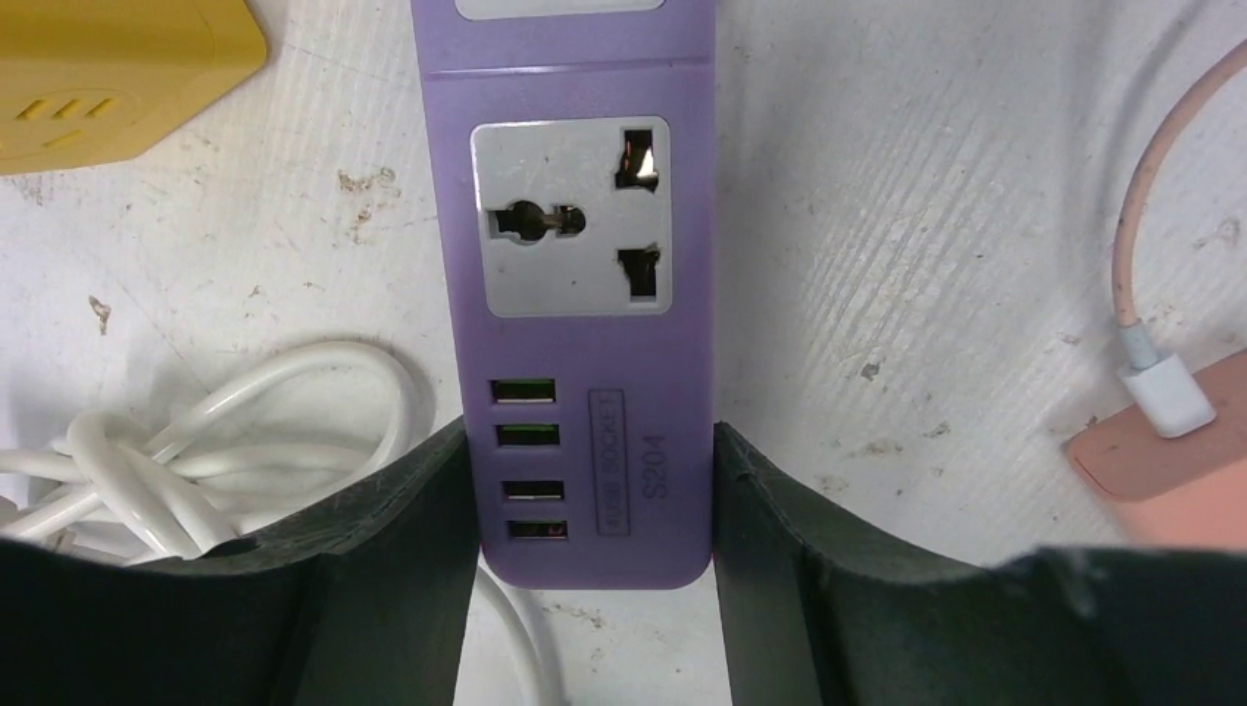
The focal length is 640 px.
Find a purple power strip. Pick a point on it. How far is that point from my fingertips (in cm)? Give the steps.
Where the fingertips would meet: pixel (598, 433), depth ≈ 14.9 cm
Purple power strip: pixel (574, 66), depth ≈ 10.3 cm
Forward = object depth − fingertip depth = 10.3 − 14.9 = -4.6 cm
Right of the fingertips ≈ -0.2 cm
Down from the fingertips ≈ -6.5 cm
Straight-line distance = √(forward² + right² + down²) = √((-4.6)² + (-0.2)² + (-6.5)²) = 8.0 cm
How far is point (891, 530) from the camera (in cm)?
16.2
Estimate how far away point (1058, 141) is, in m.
0.124
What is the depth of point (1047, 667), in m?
0.034
